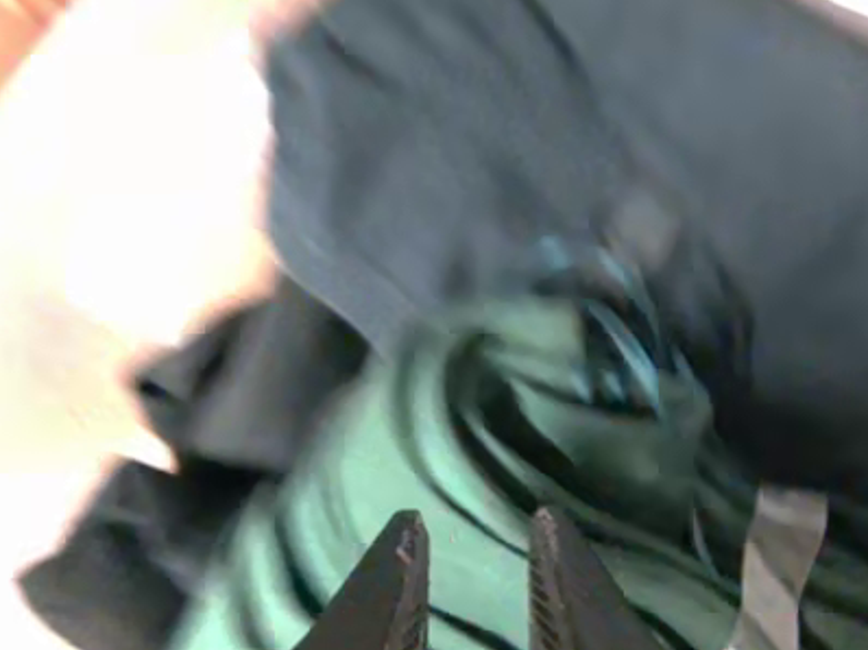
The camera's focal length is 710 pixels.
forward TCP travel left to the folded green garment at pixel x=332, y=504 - 3.3 centimeters
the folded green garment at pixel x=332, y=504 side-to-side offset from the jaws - 2.7 centimeters left
